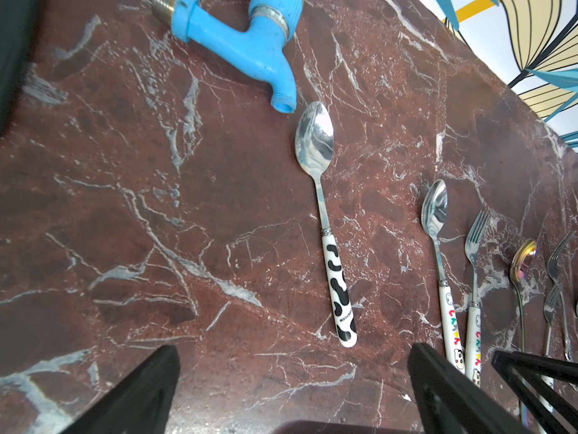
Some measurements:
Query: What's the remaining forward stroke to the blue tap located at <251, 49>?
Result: 0.144 metres.
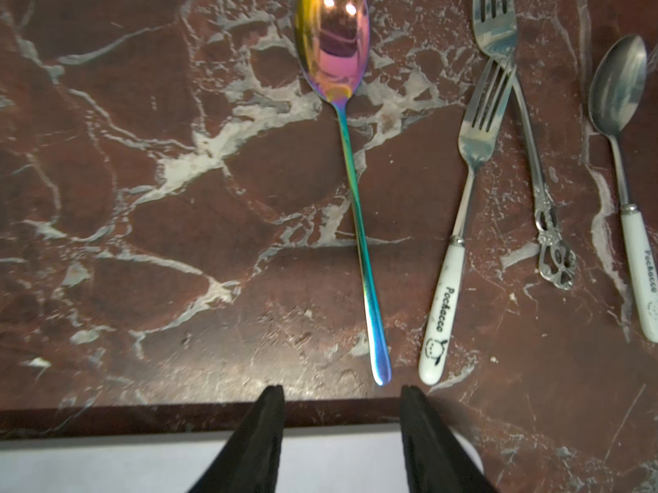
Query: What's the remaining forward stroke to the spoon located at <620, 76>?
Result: 0.118 metres.
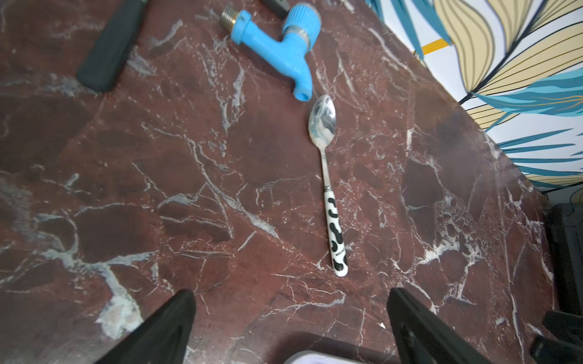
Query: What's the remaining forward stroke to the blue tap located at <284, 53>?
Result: 0.179 metres.
